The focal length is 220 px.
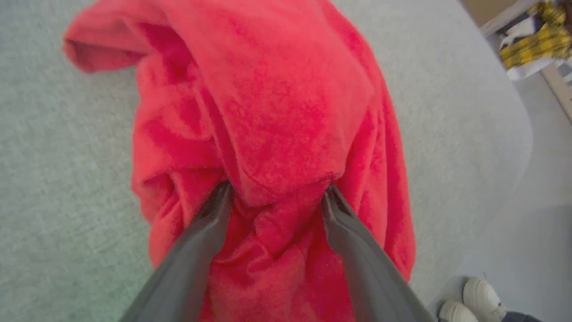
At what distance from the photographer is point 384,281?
58 millimetres

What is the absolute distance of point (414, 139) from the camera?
21.3cm

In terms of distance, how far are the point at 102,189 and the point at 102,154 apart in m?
0.02

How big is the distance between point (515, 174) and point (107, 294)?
435 millimetres

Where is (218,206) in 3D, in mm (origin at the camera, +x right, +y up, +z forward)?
(-25, -20, 85)

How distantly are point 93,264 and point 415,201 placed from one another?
0.733 feet

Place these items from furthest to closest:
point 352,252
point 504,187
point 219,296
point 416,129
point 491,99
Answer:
point 491,99 → point 504,187 → point 416,129 → point 219,296 → point 352,252

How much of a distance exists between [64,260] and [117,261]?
0.02 meters

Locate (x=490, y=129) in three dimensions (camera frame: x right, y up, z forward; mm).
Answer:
(273, 33, 282)

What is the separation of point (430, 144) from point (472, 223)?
96 millimetres

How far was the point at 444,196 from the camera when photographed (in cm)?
21.4

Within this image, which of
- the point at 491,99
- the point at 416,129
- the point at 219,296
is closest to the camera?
the point at 219,296

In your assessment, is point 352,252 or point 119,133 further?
point 119,133

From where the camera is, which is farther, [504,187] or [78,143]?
[504,187]

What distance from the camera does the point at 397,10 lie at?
0.891 feet

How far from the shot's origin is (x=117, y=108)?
0.376 feet

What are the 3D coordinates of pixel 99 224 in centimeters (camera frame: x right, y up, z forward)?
(-8.4, -3.2, 9.8)

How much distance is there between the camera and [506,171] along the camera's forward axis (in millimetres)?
274

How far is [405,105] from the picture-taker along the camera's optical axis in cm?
22.0

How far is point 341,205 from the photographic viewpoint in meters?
0.09

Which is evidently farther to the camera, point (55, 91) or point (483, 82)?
point (483, 82)

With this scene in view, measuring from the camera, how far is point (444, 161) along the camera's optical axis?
0.740 ft

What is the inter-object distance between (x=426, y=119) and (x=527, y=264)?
1079 millimetres
